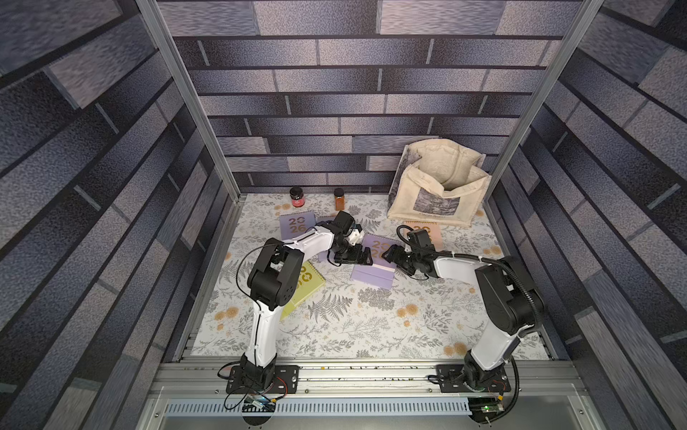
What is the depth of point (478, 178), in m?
0.919
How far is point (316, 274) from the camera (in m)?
0.959
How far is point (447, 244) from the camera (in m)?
1.062
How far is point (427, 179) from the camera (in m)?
0.956
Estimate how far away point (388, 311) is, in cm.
88.8
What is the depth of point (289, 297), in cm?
58.2
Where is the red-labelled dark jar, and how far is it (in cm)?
(297, 197), 113.0 cm
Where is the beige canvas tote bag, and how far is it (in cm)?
(444, 181), 112.2 cm
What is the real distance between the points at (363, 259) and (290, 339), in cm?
34.6
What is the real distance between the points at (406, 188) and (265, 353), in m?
0.737
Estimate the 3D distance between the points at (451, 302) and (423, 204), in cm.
37.5
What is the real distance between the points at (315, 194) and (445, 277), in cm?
74.9
